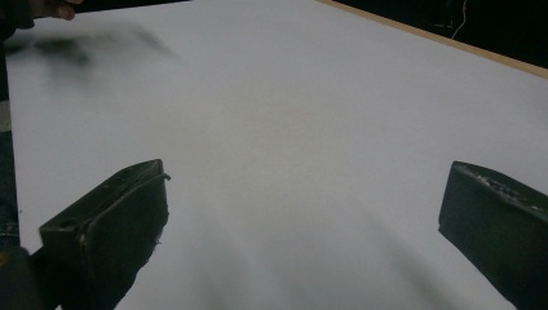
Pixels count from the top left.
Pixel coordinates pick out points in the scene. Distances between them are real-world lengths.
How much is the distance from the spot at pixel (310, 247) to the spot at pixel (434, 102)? about 21.5cm
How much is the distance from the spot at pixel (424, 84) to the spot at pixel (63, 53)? about 42.9cm
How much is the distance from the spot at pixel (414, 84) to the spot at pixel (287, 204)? about 22.3cm
